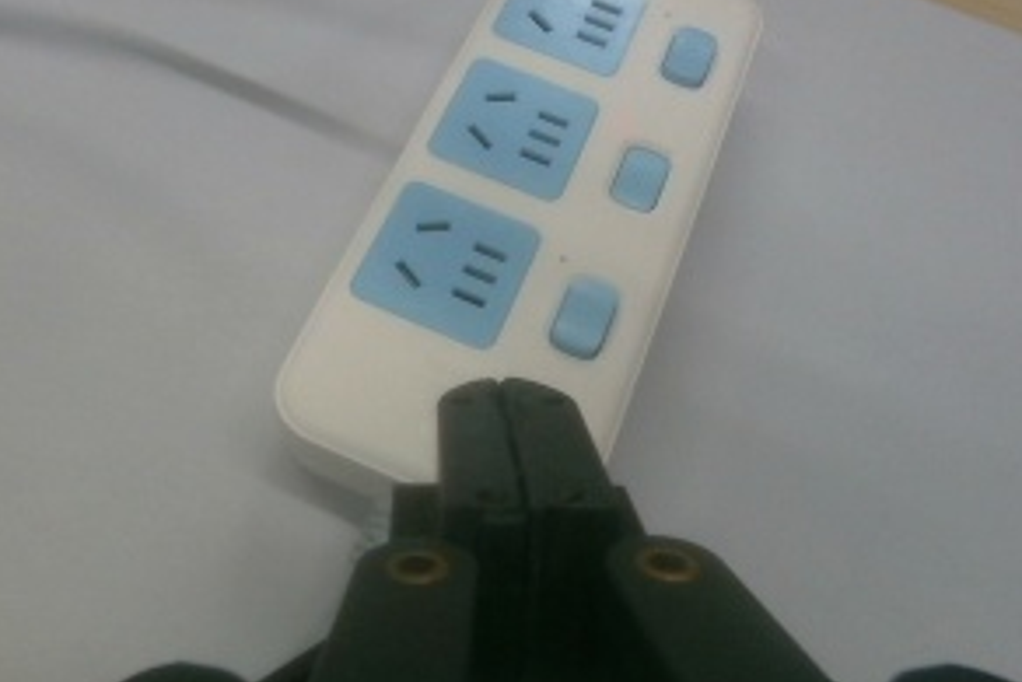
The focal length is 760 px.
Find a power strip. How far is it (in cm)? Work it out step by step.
Position in the image: (502, 278)
Edges: (386, 180), (670, 283)
Size in the image = sqrt((670 - 386)^2 + (283 - 180)^2) = 302 px
Real size ≈ 7.0 cm
Distance from the camera = focal length * real size / size in the image = 760 * 7.0 / 302 = 17.6 cm
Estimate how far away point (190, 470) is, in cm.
18.0
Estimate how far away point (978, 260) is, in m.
0.218
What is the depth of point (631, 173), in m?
0.183
